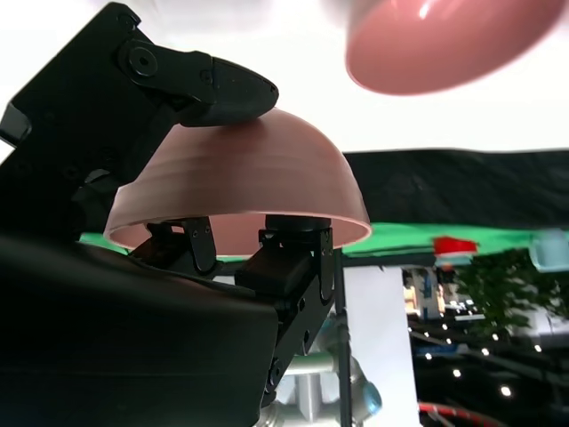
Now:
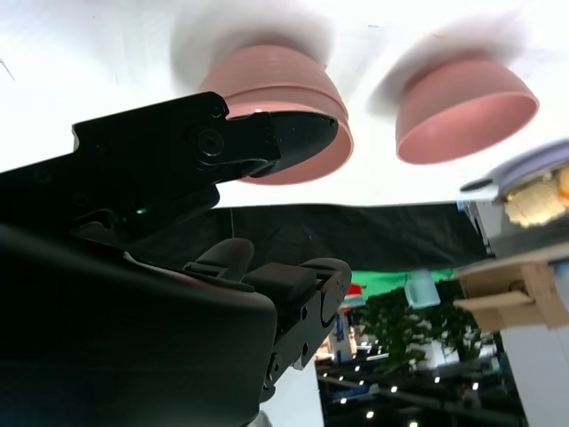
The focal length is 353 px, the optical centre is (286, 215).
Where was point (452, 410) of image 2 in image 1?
[555, 382]
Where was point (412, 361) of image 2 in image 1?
[509, 326]
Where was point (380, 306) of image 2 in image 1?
[478, 266]
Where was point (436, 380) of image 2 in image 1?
[537, 348]
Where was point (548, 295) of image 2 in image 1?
out of view
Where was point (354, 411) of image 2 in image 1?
[440, 367]
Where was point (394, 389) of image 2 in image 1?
[485, 351]
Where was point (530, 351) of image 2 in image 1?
out of view
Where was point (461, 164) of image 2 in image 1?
out of view
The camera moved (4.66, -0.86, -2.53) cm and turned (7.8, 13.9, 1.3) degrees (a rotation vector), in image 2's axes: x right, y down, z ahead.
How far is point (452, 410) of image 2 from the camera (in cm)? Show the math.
Match in image 1: (555, 382)
Lens distortion: small
Without the rotation = (555, 382) rotated by (-7.8, -13.9, -1.3) degrees = (456, 411)
Parallax in x = 456 - 452 = 4 px, too small to triangulate
Depth by eye: about 435.1 cm
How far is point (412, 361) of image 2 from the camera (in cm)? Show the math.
Match in image 1: (509, 326)
Lens distortion: small
Without the rotation = (509, 326) rotated by (-7.8, -13.9, -1.3) degrees = (414, 361)
Parallax in x = 414 - 412 = 2 px, too small to triangulate
Depth by eye: about 367.2 cm
